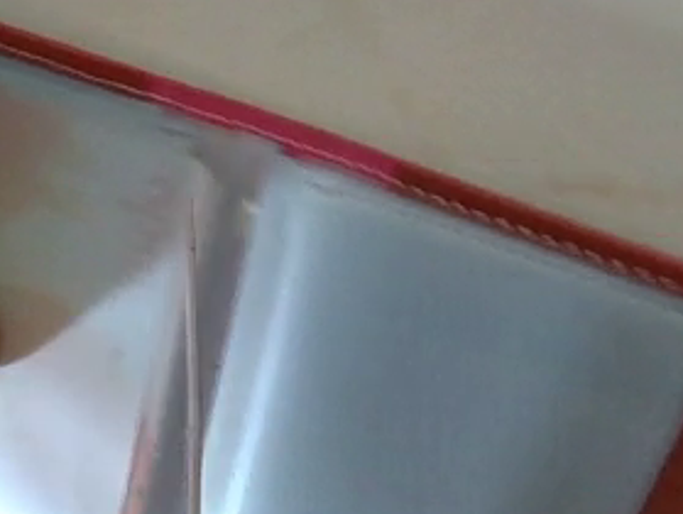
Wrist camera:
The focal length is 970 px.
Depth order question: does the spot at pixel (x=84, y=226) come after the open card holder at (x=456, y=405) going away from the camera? Yes.
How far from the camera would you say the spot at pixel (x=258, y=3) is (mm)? Estimated at 141 millimetres.
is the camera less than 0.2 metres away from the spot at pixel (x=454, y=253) Yes.
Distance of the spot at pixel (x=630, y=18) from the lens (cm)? Approximately 12.2 centimetres.
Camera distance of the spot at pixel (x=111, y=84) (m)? Roughly 0.150 metres from the viewpoint.
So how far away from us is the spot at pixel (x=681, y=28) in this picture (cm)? Somewhere near 12.1 centimetres.
